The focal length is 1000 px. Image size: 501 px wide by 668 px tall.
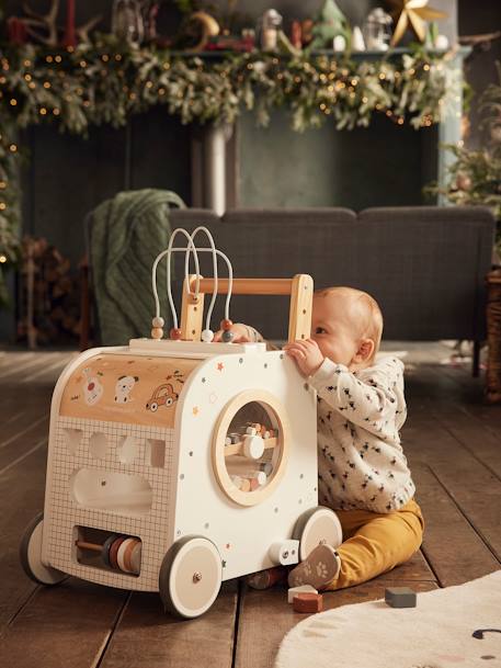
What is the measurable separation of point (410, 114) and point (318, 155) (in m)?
0.79

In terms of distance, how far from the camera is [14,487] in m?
2.50

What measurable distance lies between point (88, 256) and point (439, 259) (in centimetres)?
162

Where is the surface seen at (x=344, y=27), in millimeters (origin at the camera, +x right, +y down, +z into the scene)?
(683, -2216, 7230)

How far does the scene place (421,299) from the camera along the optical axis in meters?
4.18

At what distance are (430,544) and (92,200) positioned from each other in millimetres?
6417

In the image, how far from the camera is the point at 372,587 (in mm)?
1732

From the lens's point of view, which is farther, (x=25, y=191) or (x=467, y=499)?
(x=25, y=191)

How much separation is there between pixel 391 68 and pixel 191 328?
5633 millimetres

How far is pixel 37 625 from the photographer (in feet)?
5.03

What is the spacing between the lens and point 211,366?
5.18ft

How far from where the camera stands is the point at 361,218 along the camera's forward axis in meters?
4.22

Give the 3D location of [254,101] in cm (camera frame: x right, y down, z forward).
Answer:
(3, -175, 752)

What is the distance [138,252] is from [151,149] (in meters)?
3.66

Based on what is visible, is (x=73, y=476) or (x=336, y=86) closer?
(x=73, y=476)

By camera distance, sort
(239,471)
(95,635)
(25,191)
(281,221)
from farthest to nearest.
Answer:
(25,191), (281,221), (239,471), (95,635)

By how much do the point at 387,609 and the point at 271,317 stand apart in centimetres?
271

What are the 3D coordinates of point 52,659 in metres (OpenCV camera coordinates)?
(-0.28, 0.45, 1.39)

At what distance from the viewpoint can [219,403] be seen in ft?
5.24

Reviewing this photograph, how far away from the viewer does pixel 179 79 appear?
6.93m

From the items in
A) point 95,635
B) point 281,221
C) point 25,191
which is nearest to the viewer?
point 95,635

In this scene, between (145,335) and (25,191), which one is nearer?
(145,335)

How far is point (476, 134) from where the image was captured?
8.30 metres
